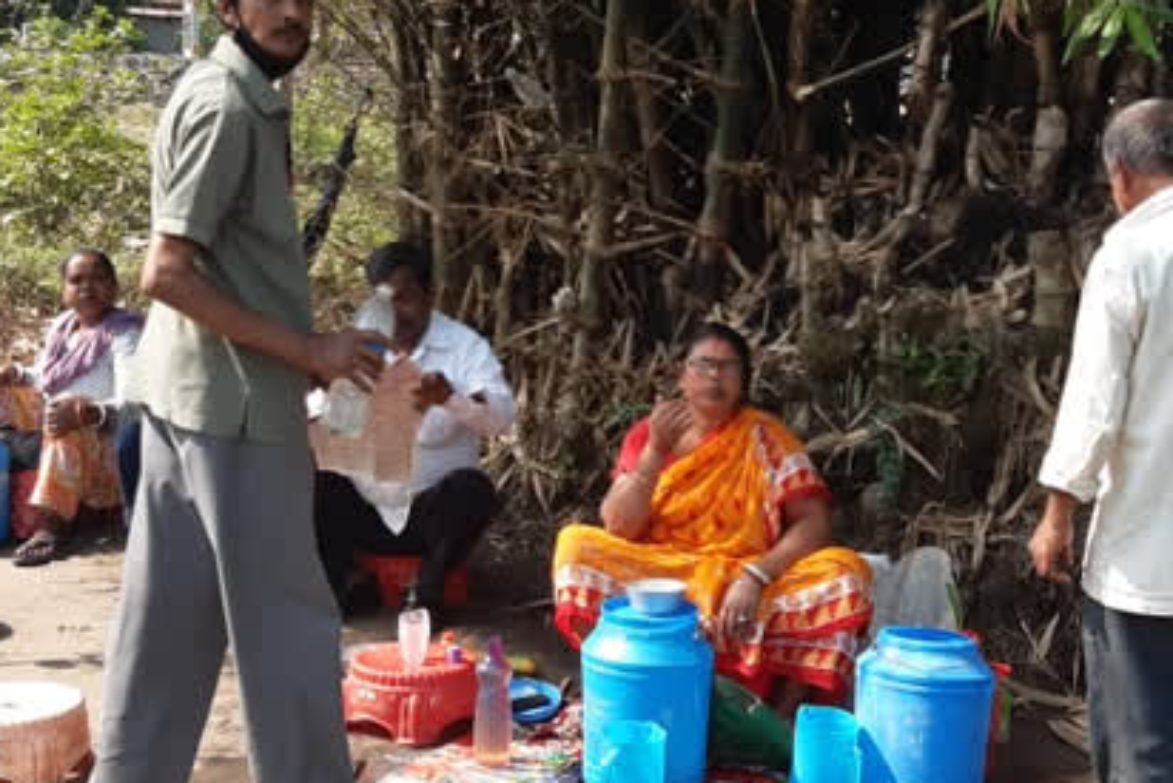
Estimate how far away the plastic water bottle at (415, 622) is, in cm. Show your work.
Endpoints: (414, 588), (414, 668)
Real size ≈ 20.6 cm
Apparent size = 668 - 588 = 80 px
Focal length ≈ 1630 px
Depth = focal length * real size / apparent size = 1630 * 20.6 / 80 = 419.7 cm
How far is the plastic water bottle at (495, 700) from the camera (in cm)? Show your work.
Endpoints: (499, 636), (489, 764)
Real size ≈ 31.5 cm
Apparent size = sqrt((499 - 489)^2 + (764 - 636)^2) = 128 px
Depth = focal length * real size / apparent size = 1630 * 31.5 / 128 = 401.1 cm
